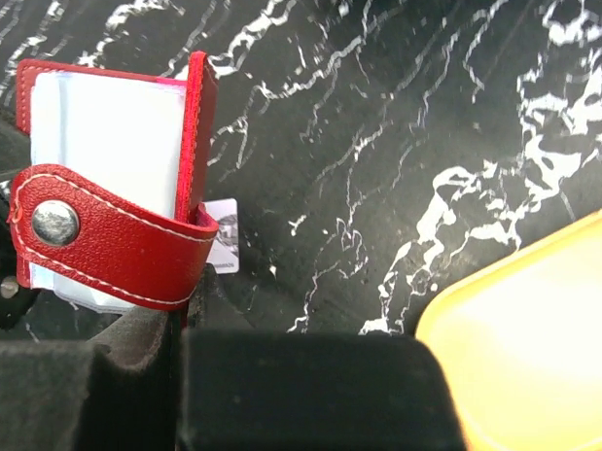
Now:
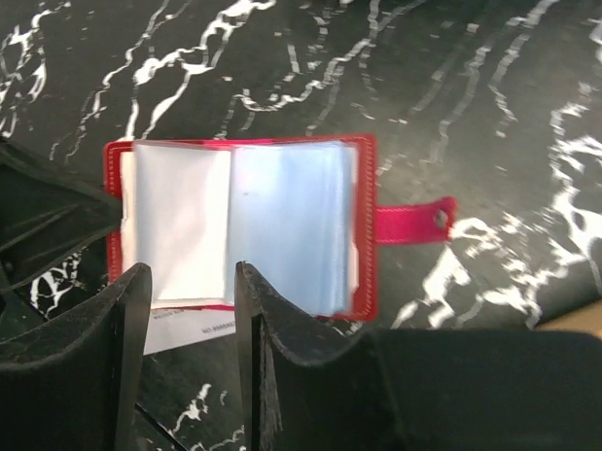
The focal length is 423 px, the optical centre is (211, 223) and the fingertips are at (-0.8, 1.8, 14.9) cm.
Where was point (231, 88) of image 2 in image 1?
[252, 83]
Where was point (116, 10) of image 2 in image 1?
[163, 33]
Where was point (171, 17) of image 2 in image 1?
[206, 35]
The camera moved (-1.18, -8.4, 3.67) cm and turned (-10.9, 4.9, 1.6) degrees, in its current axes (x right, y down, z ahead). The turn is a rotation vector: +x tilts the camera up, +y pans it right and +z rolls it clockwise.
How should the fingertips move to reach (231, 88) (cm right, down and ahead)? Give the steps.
In image 1: (252, 83)
Lens distortion: small
Without the rotation = (252, 83) rotated by (10.9, -4.9, -1.6) degrees = (212, -13)
Parallax in y = -13 − 88 = -101 px
Pixels from centre = -13 − 223 = -236 px
Depth = (focal length × move down − pixels from centre × move ahead) / parallax = (423 × (-8.4) − (-236) × 3.67) / (-101) = (-3553.2 − (-866.12)) / (-101) = -2687.08 / (-101) = 26.6 cm
Right of the camera = (x − centre x) × depth / focal length = (231 − 211) × 26.6 / 423 = 1.3 cm
Down from the camera = (y − centre y) × depth / focal length = (88 − 223) × 26.6 / 423 = -8.5 cm
Offset = (right, down, depth) − fingertips = (1.3, -8.5, 26.6) − (-0.8, 1.8, 14.9) = (2.1, -10.3, 11.7) cm
Between the fingers? no
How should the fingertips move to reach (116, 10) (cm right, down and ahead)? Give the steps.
In image 1: (163, 33)
Lens distortion: small
Without the rotation = (163, 33) rotated by (10.9, -4.9, -1.6) degrees = (111, -76)
Parallax in y = -76 − 10 = -86 px
Pixels from centre = -76 − 223 = -299 px
Depth = (focal length × move down − pixels from centre × move ahead) / parallax = (423 × (-8.4) − (-299) × 3.67) / (-86) = (-3553.2 − (-1097.33)) / (-86) = -2455.87 / (-86) = 28.6 cm
Right of the camera ≈ -6.5 cm
Down from the camera ≈ -14.6 cm
Offset = (right, down, depth) − fingertips = (-6.5, -14.6, 28.6) − (-0.8, 1.8, 14.9) = (-5.7, -16.4, 13.7) cm
Between the fingers? no
